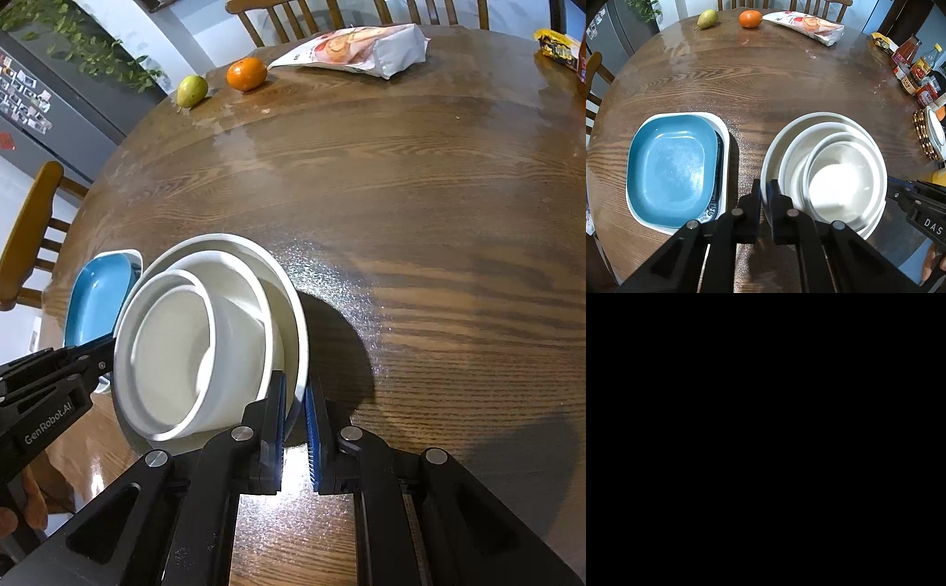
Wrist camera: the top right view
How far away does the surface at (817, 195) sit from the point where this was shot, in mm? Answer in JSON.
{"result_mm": 121}
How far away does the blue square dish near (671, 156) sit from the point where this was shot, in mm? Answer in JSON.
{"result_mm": 155}
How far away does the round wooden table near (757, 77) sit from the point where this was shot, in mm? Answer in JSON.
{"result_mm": 223}
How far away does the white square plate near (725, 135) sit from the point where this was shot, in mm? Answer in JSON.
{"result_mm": 157}
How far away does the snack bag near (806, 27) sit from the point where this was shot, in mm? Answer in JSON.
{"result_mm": 261}
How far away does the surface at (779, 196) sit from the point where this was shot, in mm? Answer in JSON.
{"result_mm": 93}
